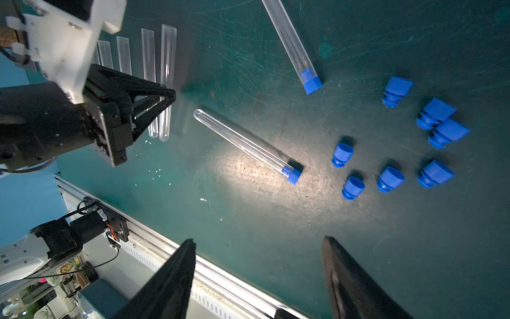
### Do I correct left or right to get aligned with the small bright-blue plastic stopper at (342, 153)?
right

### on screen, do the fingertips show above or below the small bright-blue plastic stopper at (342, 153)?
below

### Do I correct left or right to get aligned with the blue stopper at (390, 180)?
right

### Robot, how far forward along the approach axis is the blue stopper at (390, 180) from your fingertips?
67 mm

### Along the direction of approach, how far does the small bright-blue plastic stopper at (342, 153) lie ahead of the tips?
87 mm

